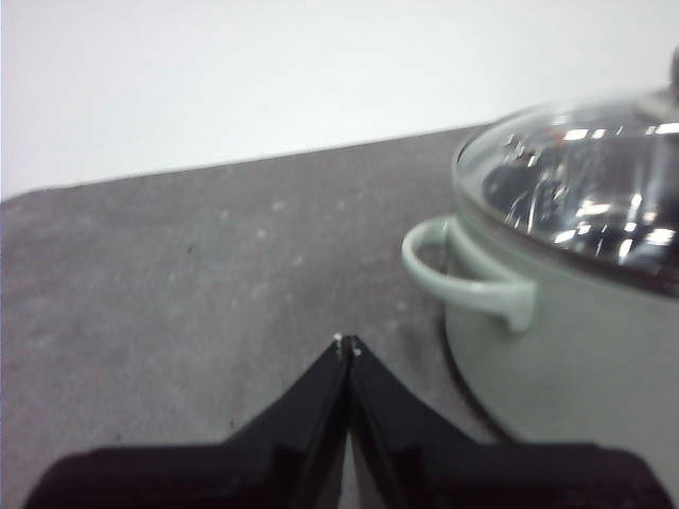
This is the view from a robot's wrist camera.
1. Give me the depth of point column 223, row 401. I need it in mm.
Maybe 328 mm.
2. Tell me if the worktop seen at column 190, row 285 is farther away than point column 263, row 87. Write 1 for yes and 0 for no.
0
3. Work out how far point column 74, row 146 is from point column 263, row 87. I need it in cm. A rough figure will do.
That's roughly 30 cm.
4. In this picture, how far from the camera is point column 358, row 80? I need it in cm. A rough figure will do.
It's about 73 cm away.
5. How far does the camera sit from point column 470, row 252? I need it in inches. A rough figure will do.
Estimated at 9 in.
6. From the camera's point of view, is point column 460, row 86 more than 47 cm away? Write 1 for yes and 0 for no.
1
